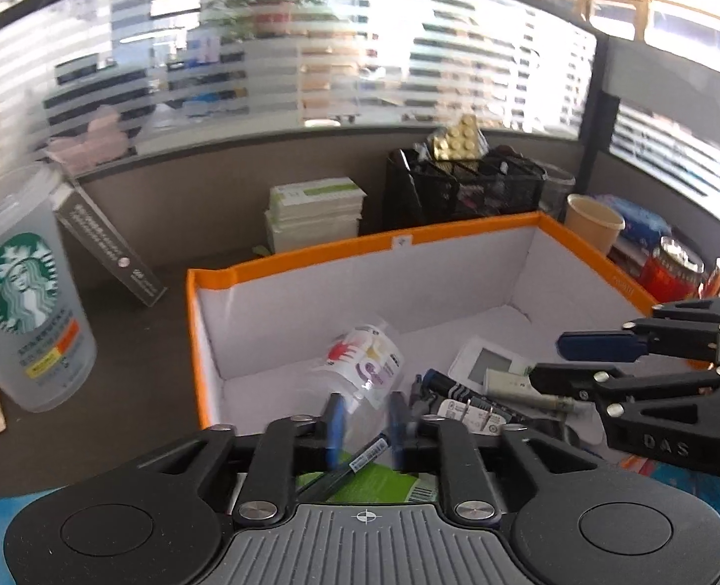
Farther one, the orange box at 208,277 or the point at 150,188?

That's the point at 150,188.

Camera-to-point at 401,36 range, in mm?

Somewhere near 343 millimetres.

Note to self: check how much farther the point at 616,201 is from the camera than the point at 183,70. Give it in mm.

169 millimetres, approximately.

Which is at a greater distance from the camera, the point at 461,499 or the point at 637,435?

It would be the point at 637,435.

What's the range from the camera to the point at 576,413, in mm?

Looks like 226 millimetres.

